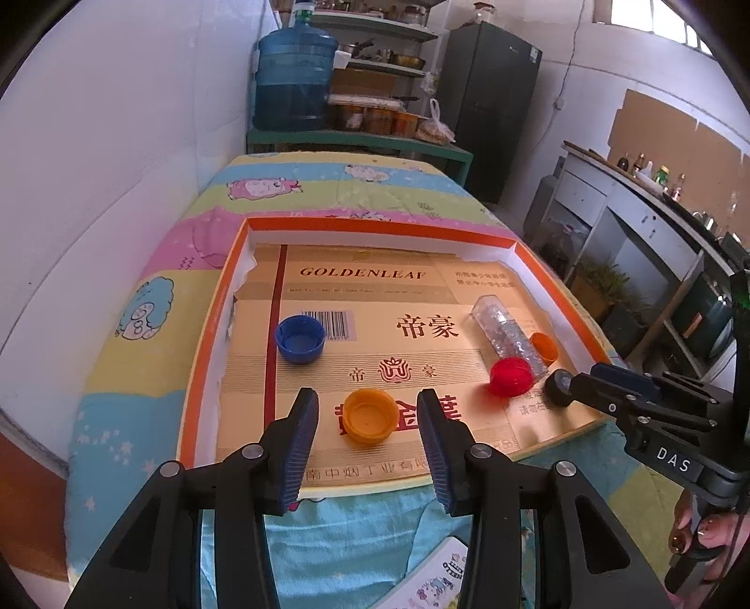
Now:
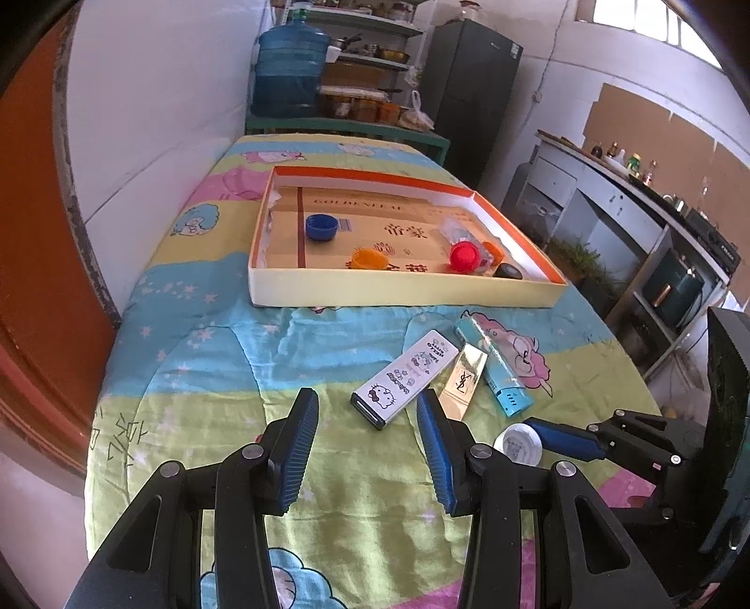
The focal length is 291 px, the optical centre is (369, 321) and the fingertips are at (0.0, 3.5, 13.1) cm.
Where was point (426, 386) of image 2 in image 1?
out of view
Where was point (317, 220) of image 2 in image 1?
[293, 329]
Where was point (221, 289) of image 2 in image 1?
[159, 454]
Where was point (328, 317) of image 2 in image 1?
[305, 519]
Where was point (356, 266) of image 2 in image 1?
[349, 429]
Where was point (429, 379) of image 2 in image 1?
out of view
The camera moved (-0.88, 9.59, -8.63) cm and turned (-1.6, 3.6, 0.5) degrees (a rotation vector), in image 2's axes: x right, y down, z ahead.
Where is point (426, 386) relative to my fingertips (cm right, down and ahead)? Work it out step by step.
Match in image 1: out of view, so can't triangulate
Depth by eye ≈ 16.7 cm
Right of the camera ≈ 3.4 cm
Down from the camera ≈ 3.9 cm
Offset = (right, down, depth) − fingertips = (3.4, 3.9, 16.7) − (0.0, 3.5, 13.1) = (3.4, 0.4, 3.6) cm
Is that point where the fingertips would close? no
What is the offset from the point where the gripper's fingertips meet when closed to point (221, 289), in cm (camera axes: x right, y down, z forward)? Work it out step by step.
Match in image 1: (159, 454)
Lens distortion: too large to triangulate
Depth by eye ≈ 19.8 cm
Right of the camera ≈ -11.1 cm
Down from the camera ≈ -2.4 cm
Offset = (right, down, depth) − fingertips = (-11.1, -2.4, 19.8) − (0.0, 3.5, 13.1) = (-11.1, -5.9, 6.7) cm
Is that point where the fingertips would close? no
